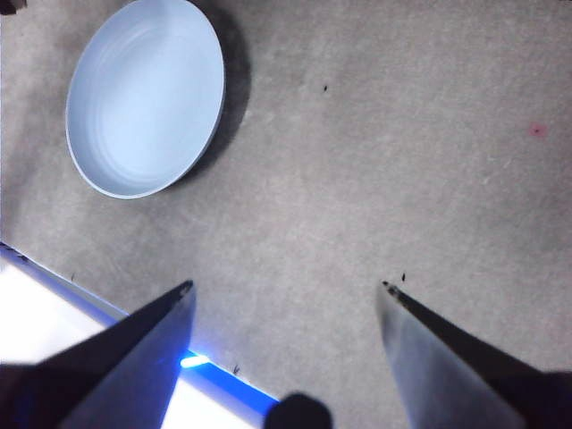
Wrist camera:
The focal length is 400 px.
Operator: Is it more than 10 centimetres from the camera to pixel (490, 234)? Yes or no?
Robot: Yes.
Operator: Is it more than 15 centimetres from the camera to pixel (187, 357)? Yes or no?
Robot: Yes.
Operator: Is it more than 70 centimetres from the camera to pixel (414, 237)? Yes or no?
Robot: No.
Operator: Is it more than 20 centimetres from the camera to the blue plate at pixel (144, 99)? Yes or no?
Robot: Yes.
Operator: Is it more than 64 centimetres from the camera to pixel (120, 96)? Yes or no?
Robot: No.
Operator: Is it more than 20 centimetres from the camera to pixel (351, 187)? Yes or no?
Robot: Yes.
